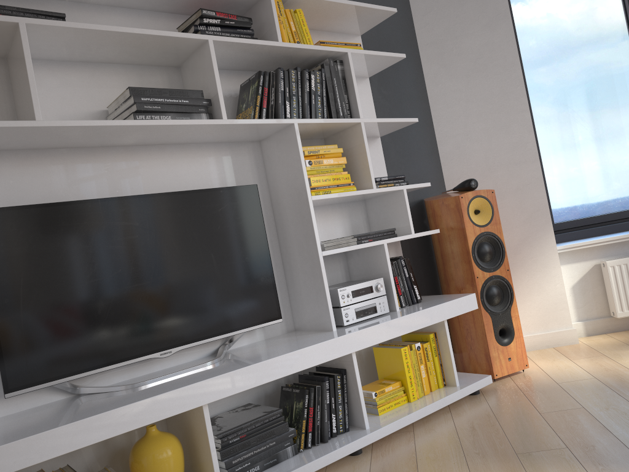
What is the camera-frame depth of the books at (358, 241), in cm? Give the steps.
Edges: (321, 246), (395, 231)
Real size across the line of sight ~ 38.3 cm
Apparent size = sqrt((395 - 321)**2 + (246 - 231)**2) = 76 px
Focal length ~ 540 px
Depth = focal length * real size / apparent size = 540 * 38.3 / 76 = 272.1 cm
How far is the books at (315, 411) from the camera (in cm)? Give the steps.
Edges: (305, 383), (318, 445)
Real size across the line of sight ~ 26.7 cm
Apparent size = sqrt((318 - 305)**2 + (445 - 383)**2) = 63 px
Depth = focal length * real size / apparent size = 540 * 26.7 / 63 = 228.9 cm
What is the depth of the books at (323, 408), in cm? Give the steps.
Edges: (303, 375), (327, 442)
Real size across the line of sight ~ 30.2 cm
Apparent size = sqrt((327 - 303)**2 + (442 - 375)**2) = 71 px
Depth = focal length * real size / apparent size = 540 * 30.2 / 71 = 229.7 cm
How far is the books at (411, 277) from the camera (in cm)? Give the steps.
Edges: (405, 258), (420, 302)
Real size across the line of sight ~ 24.2 cm
Apparent size = sqrt((420 - 405)**2 + (302 - 258)**2) = 46 px
Depth = focal length * real size / apparent size = 540 * 24.2 / 46 = 284.1 cm
